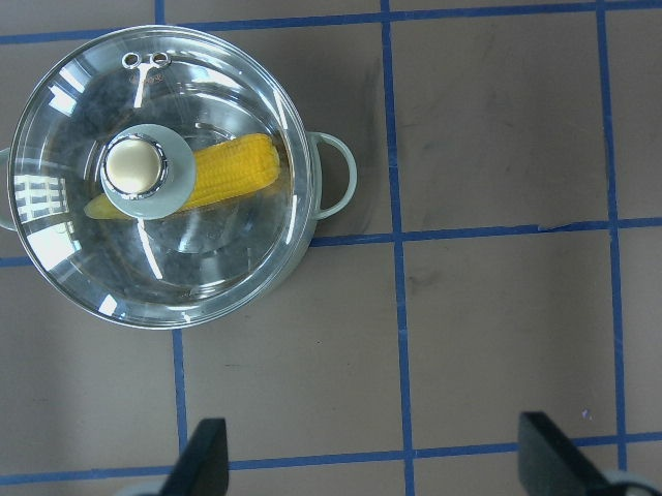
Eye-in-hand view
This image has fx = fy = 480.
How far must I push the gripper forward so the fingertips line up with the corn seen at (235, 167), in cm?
26.7 cm
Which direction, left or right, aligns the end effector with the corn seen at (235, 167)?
left
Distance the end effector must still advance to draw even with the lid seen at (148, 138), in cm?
17.3 cm
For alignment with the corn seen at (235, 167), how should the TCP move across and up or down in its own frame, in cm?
left: 9.8 cm and up: 10.4 cm
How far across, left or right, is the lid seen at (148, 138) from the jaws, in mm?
left: 137 mm
